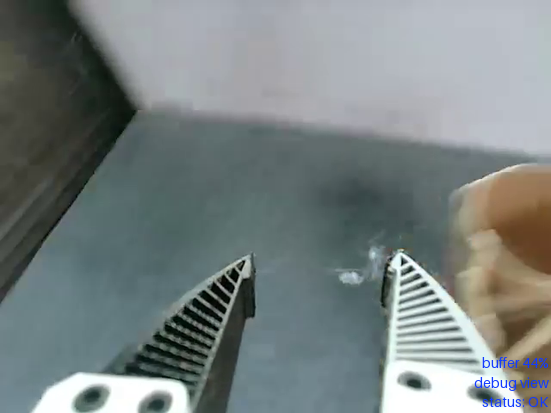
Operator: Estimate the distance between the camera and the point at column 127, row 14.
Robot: around 18in
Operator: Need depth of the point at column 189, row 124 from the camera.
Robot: around 22in
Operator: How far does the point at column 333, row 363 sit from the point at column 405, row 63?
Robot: around 12in
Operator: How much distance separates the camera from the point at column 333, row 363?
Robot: around 14in
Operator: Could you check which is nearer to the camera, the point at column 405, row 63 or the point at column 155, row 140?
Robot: the point at column 405, row 63
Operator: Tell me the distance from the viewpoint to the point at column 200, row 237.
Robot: around 18in
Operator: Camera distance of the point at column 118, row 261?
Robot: around 18in
